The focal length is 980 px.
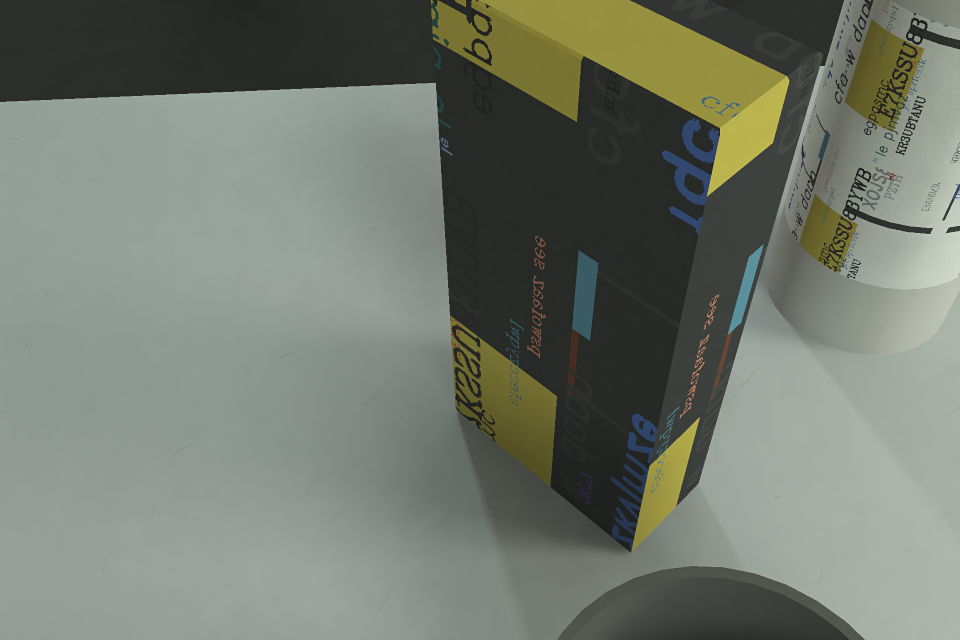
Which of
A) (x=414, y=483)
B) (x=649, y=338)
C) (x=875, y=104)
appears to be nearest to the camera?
(x=649, y=338)

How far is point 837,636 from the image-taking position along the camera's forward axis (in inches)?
9.52

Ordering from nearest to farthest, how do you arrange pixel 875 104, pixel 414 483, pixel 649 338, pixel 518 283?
pixel 649 338 → pixel 518 283 → pixel 875 104 → pixel 414 483

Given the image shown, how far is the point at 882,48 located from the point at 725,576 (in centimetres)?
17.7

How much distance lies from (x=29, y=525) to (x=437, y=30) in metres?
0.237

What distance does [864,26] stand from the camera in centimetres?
31.7

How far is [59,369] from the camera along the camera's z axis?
40.5cm

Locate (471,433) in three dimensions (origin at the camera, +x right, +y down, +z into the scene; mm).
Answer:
(-3, 44, 381)

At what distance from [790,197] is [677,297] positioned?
17.0 centimetres

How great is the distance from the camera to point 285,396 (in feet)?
1.292

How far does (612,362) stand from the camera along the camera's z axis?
0.285 meters

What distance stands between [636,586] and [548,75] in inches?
5.05

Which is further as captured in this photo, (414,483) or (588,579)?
(414,483)

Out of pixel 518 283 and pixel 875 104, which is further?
pixel 875 104

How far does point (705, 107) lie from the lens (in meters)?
0.210

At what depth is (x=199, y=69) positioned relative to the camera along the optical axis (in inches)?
84.18

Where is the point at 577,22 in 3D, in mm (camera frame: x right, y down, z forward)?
(23, -70, 231)

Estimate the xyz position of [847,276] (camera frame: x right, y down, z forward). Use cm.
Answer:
(14.1, -1.7, 37.6)

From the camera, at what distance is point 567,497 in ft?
1.175

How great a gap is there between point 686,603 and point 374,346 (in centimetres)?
19.0

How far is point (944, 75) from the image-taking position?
30.4cm

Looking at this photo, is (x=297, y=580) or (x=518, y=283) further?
(x=297, y=580)

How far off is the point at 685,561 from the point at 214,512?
17.1cm
